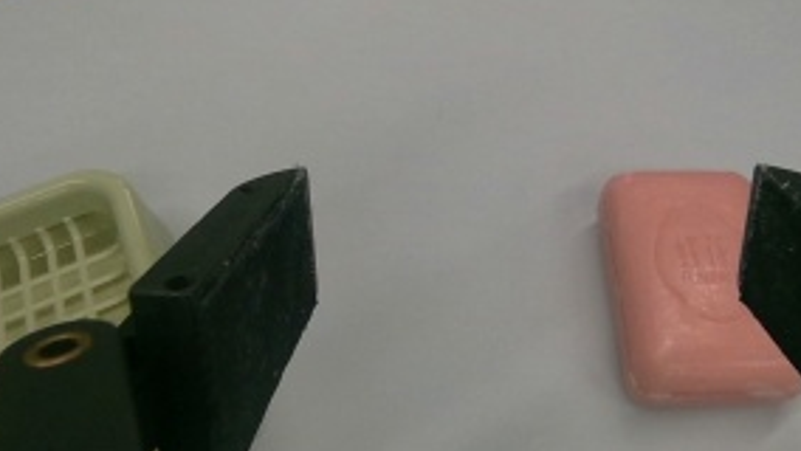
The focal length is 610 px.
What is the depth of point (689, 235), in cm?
19.8
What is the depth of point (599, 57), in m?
0.29
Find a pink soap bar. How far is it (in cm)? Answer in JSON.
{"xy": [703, 359], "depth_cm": 17.5}
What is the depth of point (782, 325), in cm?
8.8
